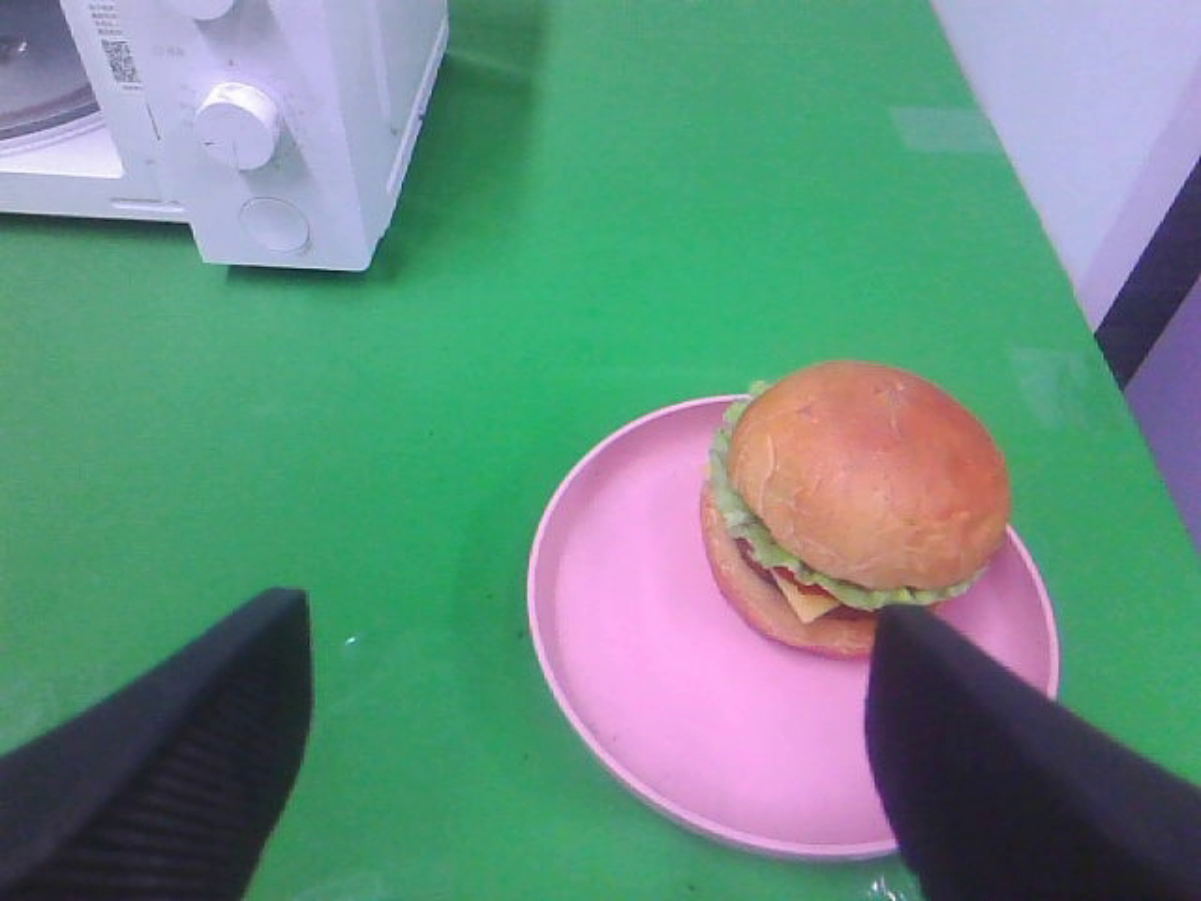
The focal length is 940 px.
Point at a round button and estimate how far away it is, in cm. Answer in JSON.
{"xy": [239, 126], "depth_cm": 43.1}
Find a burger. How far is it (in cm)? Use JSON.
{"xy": [856, 492], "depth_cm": 32.8}
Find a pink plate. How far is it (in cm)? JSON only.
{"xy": [727, 727], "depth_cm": 35.9}
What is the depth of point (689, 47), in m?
0.708
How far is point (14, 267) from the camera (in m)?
0.525
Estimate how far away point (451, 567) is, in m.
0.407
